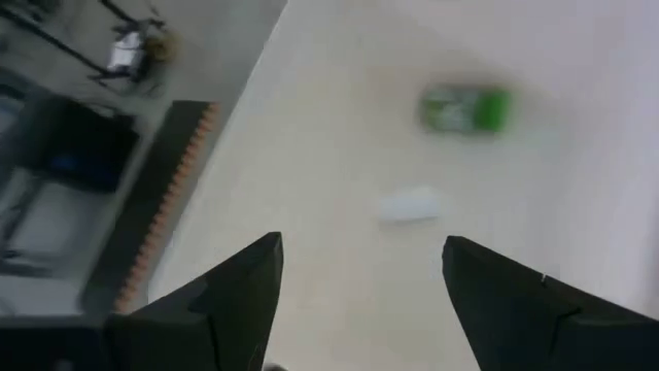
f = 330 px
If pixel rows were numbered from the bottom of the photo upward, which of the green-capped bottle at [465, 108] or the small white bottle at [410, 206] would sit on a higher-numbered row?
a: the small white bottle
b: the green-capped bottle
b

Should the operator aim the camera further right or left to push the green-capped bottle at [465, 108] out of the frame sooner?
a: left
b: right
a

After turning the picture upside down, would the small white bottle at [410, 206] end up nearer the top edge than the green-capped bottle at [465, 108]?
a: no
b: yes
b

Suppose the image is mirrored so that its top and bottom trade places. Is the green-capped bottle at [465, 108] then on the right or left side?
a: left
b: right
b

